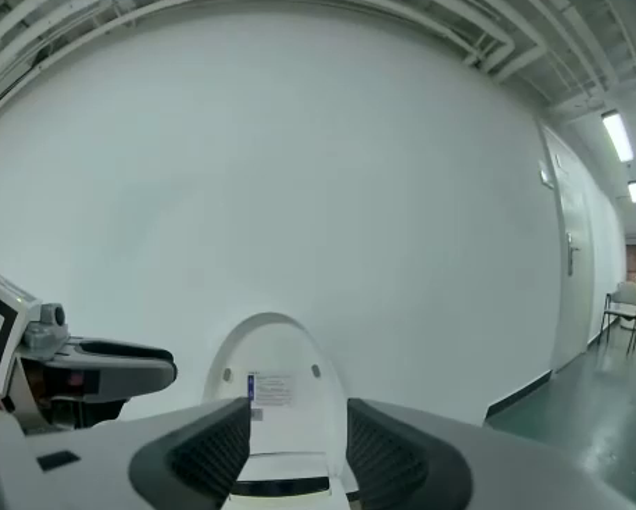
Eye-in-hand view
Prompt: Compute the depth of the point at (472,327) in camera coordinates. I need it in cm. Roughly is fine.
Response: 80 cm.

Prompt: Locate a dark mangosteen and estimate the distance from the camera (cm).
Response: I can't find the dark mangosteen in this picture.

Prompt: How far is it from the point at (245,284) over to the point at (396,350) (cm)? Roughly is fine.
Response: 59 cm.

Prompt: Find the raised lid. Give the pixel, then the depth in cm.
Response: (272,381), 53 cm

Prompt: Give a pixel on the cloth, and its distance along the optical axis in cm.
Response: I can't tell, because I don't see any cloth.

